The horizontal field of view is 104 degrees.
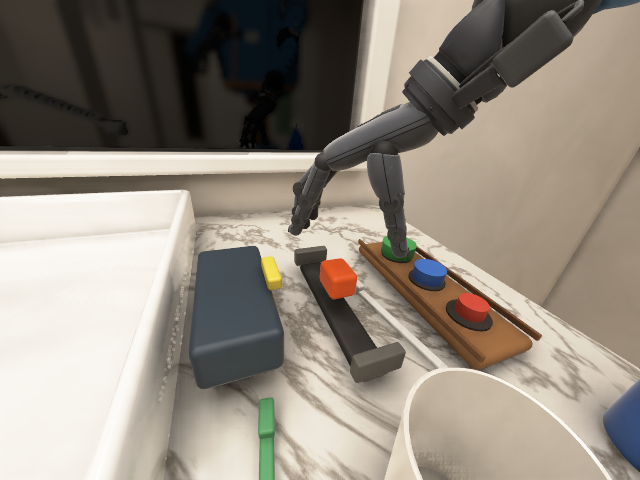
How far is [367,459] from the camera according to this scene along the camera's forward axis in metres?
0.209

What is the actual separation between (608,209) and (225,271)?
1.909 metres

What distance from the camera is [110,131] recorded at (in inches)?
17.89

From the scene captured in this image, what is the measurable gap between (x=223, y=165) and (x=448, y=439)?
542mm

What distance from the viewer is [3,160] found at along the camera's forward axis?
1.330 feet

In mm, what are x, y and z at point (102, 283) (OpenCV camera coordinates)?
(-328, 66, 377)

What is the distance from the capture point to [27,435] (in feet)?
0.676

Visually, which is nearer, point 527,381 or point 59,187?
point 527,381

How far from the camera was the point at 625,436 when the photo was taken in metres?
0.219

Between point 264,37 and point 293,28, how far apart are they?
6.0cm

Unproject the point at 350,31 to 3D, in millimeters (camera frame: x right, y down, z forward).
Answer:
(63, -429, 515)

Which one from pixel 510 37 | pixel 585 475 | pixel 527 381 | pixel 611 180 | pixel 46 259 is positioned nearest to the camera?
pixel 585 475

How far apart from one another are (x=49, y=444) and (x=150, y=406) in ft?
0.350

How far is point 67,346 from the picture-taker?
0.919 feet

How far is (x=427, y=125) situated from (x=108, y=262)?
0.515m

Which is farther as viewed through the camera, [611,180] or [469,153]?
[611,180]

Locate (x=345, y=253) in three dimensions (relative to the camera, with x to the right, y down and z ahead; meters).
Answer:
(0.052, 0.027, 0.508)

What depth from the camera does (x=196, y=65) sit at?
1.491ft

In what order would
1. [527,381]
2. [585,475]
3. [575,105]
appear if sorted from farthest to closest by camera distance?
[575,105]
[527,381]
[585,475]

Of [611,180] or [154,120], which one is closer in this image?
[154,120]

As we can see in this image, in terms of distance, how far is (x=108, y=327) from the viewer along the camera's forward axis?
12.06 inches

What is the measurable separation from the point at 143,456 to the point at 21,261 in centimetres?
46.6

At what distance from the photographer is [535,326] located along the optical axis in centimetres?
35.8
